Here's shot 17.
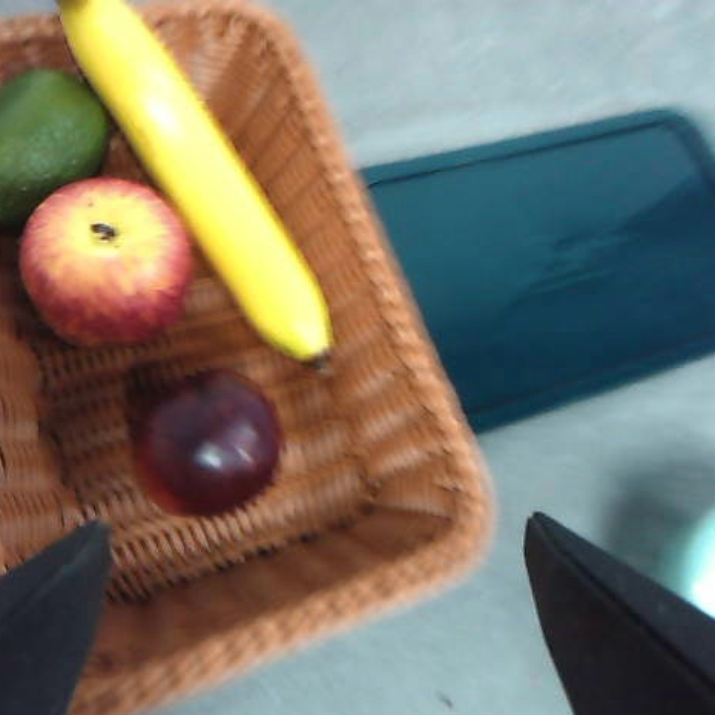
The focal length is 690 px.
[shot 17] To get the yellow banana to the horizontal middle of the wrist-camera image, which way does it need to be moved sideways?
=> right
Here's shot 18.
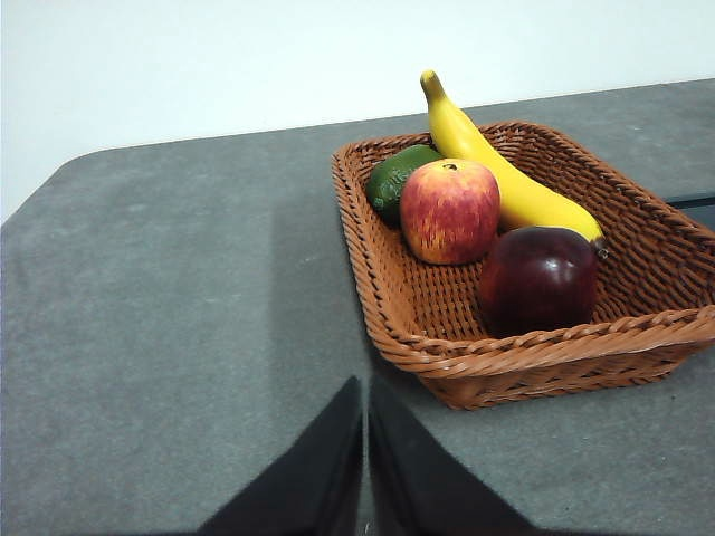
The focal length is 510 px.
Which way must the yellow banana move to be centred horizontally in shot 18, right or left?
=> left
